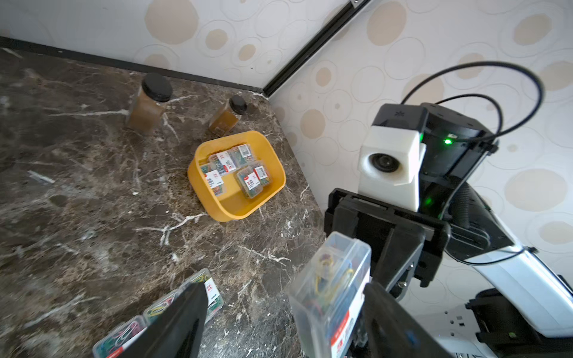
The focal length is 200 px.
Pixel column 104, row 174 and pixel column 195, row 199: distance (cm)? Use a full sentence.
Pixel column 104, row 174 and pixel column 195, row 199 are 15 cm apart.
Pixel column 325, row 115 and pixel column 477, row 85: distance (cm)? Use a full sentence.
Pixel column 325, row 115 and pixel column 477, row 85 are 42 cm apart.
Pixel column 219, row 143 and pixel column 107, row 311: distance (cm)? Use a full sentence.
Pixel column 219, row 143 and pixel column 107, row 311 are 31 cm apart.
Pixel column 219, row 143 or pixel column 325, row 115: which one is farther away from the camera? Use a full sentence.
Comparing pixel column 325, row 115 and pixel column 219, row 143, the more distant object is pixel column 325, row 115.
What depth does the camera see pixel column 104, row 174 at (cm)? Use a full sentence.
Looking through the camera, pixel column 104, row 174 is about 32 cm away.
